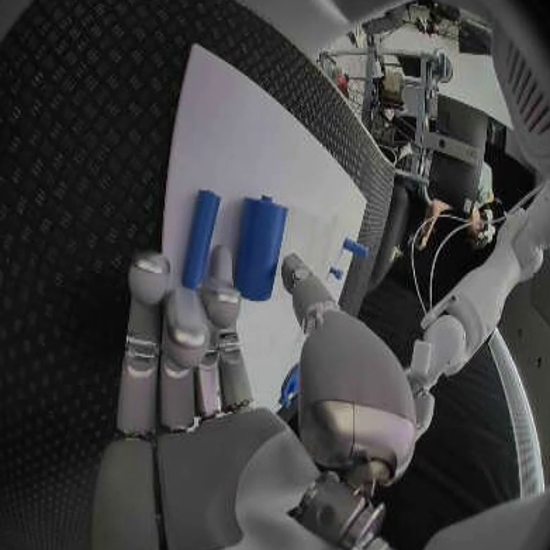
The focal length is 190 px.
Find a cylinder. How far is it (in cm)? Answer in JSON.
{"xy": [262, 227], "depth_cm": 13.2}
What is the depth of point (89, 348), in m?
0.095
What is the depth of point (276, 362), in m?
0.284
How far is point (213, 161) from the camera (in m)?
0.108
